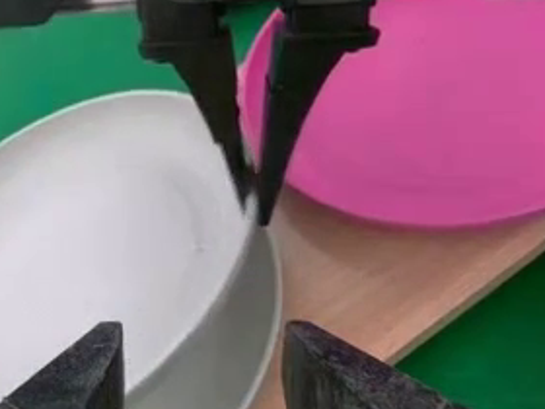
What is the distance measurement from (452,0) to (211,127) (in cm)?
19.3

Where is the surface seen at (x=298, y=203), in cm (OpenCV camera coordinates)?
(1.2, 0.0, 32.8)

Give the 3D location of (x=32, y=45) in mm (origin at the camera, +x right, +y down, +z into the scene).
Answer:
(-212, -142, 540)

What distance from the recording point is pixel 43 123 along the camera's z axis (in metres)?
0.317

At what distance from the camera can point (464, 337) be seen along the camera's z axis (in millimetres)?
311

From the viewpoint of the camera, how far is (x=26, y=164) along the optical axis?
31.6 cm

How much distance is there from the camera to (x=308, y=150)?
330 millimetres

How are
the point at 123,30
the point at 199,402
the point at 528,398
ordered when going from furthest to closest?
the point at 123,30, the point at 528,398, the point at 199,402

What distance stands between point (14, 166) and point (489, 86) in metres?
0.238

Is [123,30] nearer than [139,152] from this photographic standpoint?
No

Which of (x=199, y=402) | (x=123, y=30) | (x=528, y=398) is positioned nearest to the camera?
(x=199, y=402)

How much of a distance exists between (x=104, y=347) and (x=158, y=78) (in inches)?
15.90

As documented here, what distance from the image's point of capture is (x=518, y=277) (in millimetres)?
323

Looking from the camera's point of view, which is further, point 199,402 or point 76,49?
point 76,49

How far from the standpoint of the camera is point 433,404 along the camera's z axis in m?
0.078

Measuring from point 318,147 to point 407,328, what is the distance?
0.340ft

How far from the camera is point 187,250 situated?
0.874ft

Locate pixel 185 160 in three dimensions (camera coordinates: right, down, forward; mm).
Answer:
(-41, -20, 291)

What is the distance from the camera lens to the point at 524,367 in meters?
0.298

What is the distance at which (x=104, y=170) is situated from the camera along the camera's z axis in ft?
1.014

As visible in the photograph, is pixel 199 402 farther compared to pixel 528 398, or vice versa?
pixel 528 398

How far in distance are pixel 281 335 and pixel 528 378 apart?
0.109 metres
